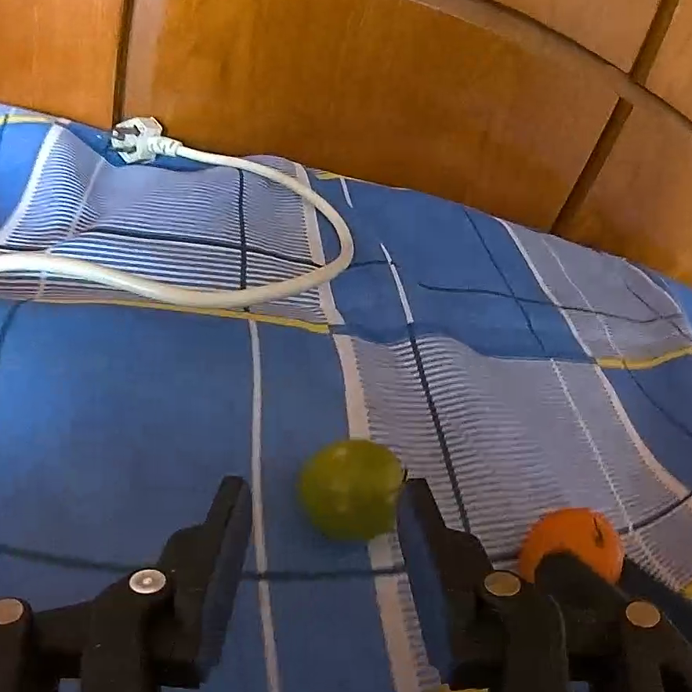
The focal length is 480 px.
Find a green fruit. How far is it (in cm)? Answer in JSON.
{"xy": [349, 483], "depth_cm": 14.0}
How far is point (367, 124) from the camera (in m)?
0.32
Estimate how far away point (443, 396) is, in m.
0.21
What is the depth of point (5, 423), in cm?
13.5
